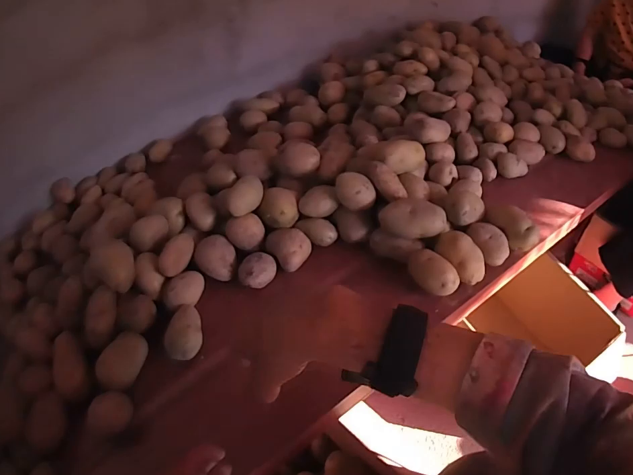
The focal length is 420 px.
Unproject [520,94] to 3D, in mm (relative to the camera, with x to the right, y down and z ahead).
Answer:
(481, -382, 912)

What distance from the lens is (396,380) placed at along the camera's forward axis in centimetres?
24.2

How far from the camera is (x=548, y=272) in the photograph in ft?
2.548

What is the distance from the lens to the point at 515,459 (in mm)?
217

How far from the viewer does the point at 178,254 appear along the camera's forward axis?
55.6cm

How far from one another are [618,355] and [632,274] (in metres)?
0.236

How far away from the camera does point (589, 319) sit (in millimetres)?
685

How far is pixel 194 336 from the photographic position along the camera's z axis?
506 mm

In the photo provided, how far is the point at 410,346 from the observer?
23.9 cm

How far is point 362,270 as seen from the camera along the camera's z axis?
0.572 metres

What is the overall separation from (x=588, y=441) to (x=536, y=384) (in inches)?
1.92

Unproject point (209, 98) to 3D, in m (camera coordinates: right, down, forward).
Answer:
(-0.267, -0.317, 0.905)

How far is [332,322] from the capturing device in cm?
26.1

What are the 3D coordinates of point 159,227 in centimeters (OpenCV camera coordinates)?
(-23.2, -2.1, 57.2)
